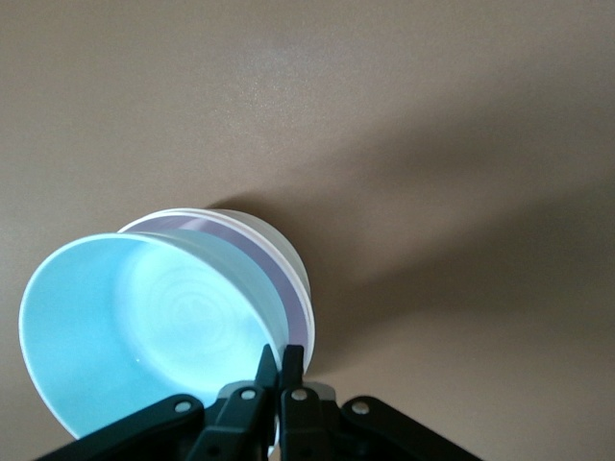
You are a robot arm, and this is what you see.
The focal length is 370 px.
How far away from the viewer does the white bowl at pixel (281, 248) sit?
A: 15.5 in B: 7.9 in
B
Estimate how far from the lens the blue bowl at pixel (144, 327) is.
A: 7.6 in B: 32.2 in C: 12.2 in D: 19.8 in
A
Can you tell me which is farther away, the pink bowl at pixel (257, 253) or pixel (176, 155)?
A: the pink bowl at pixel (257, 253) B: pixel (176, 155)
B
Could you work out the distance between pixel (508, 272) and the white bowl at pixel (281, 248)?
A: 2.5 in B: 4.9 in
B
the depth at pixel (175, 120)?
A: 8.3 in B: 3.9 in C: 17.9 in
A
